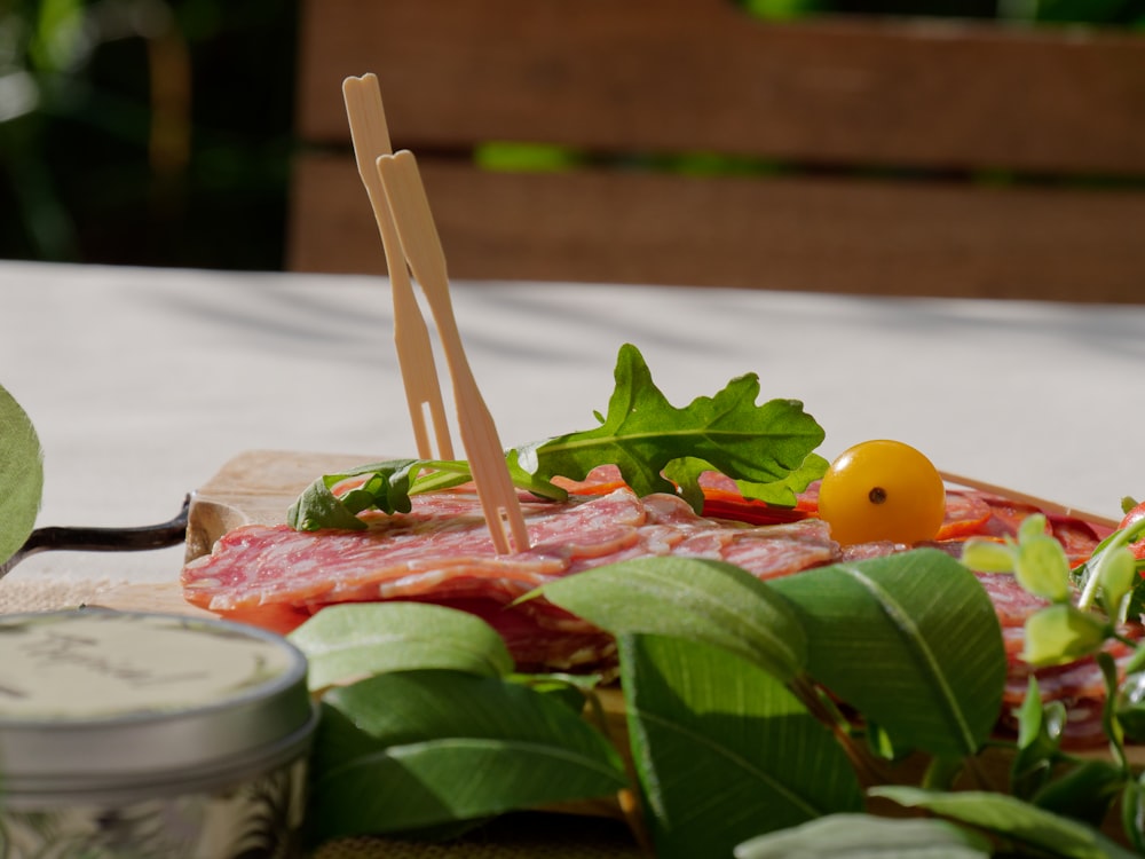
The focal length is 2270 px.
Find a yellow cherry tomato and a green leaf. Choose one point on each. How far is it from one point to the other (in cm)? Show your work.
Yellow cherry tomato: pixel (882, 495), depth ~ 46.5 cm
Green leaf: pixel (616, 441), depth ~ 46.6 cm
Offset in the image plane ~ 5.5 cm
Depth offset = 46.6 - 46.5 = 0.1 cm
Straight-line distance = sqrt(offset in the image plane**2 + depth offset**2) = sqrt(5.5**2 + 0.1**2) = 5.5 cm
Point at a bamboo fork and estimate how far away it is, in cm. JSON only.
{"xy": [459, 368], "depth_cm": 41.8}
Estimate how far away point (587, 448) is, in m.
0.47
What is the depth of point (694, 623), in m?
0.35
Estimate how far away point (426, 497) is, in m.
0.48
